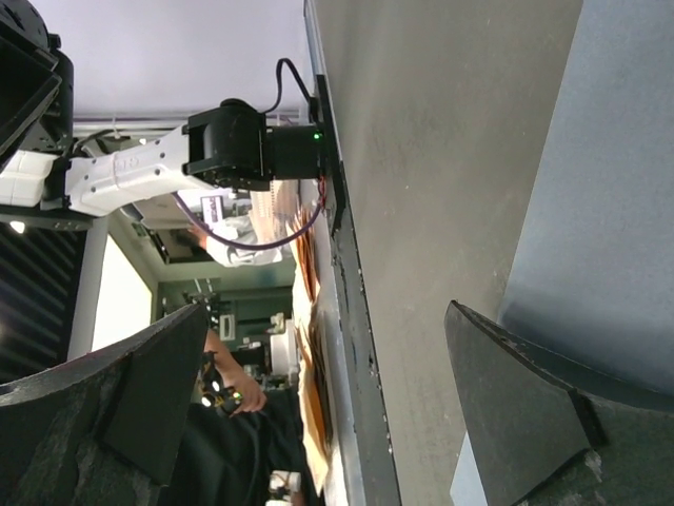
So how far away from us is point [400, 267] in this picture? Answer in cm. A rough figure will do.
26 cm
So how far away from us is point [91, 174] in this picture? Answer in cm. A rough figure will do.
50 cm
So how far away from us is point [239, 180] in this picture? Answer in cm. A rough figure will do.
45 cm
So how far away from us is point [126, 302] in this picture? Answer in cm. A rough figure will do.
454 cm
